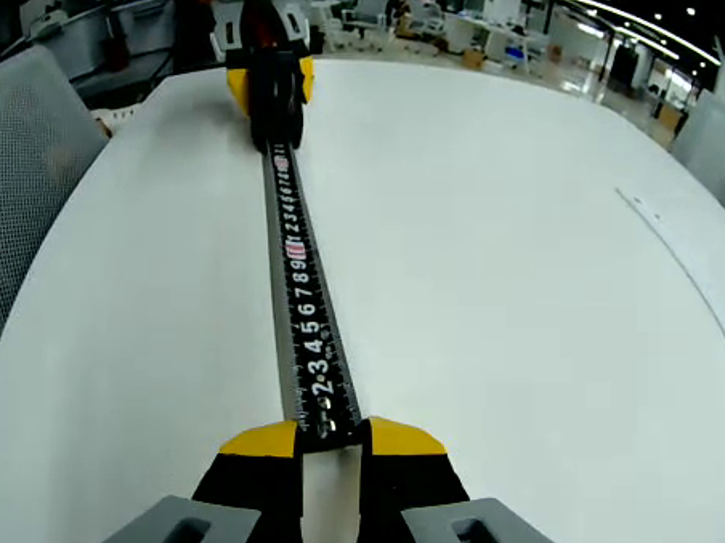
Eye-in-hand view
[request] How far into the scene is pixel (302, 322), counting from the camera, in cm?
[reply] 15.4 centimetres
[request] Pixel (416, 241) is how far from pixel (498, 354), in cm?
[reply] 8.9 centimetres
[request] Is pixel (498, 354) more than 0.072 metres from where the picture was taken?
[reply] yes
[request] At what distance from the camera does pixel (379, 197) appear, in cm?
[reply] 24.2 centimetres
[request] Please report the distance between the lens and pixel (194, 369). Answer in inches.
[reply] 5.4 inches
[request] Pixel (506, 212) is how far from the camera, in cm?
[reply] 24.5 centimetres
